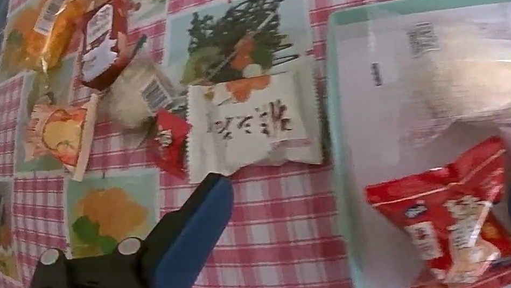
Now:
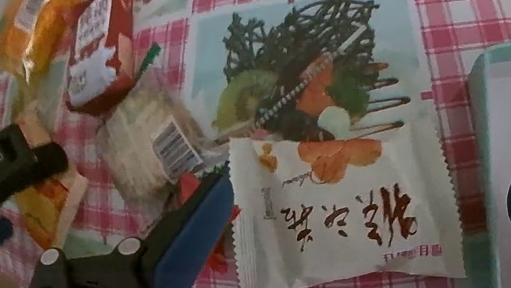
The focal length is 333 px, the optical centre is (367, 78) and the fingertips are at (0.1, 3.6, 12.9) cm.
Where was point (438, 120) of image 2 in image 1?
[316, 66]
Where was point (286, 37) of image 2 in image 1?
[226, 24]
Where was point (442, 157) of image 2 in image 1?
[314, 87]
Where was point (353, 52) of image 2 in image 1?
[266, 30]
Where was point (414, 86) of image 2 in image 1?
[302, 47]
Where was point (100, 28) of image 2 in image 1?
[105, 27]
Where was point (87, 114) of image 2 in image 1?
[94, 88]
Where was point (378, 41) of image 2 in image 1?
[282, 21]
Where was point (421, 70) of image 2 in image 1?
[307, 37]
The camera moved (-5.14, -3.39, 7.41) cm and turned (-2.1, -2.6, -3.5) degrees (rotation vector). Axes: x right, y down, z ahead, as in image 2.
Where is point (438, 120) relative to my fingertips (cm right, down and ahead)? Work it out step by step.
Match in image 1: (316, 66)
Lens distortion: small
Without the rotation = (316, 66) rotated by (2.1, 2.6, 3.5) degrees = (332, 51)
Parallax in x = 332 − 438 = -106 px
Pixels from centre = 332 − 367 = -35 px
Depth = (focal length × move right − pixels from centre × move ahead) / parallax = (333 × (-5.14) − (-35) × 7.41) / (-106) = (-1711.62 − (-259.35)) / (-106) = -1452.27 / (-106) = 13.7 cm
Right of the camera = (x − centre x) × depth / focal length = (438 − 367) × 13.7 / 333 = 2.9 cm
Down from the camera = (y − centre y) × depth / focal length = (120 − 78) × 13.7 / 333 = 1.7 cm
From the fingertips = (right, down, depth) − fingertips = (2.9, 1.7, 13.7) − (0.1, 3.6, 12.9) = (2.8, -1.9, 0.8) cm
Would closing now pinch that exact spot? maybe
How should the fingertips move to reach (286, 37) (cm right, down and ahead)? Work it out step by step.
Match in image 1: (226, 24)
Lens distortion: too large to triangulate
Depth by eye ≈ 15.4 cm
Right of the camera ≈ -3.9 cm
Down from the camera ≈ -2.0 cm
From the fingertips = (right, down, depth) − fingertips = (-3.9, -2.0, 15.4) − (0.1, 3.6, 12.9) = (-4.0, -5.6, 2.5) cm
Would closing now pinch that exact spot? no
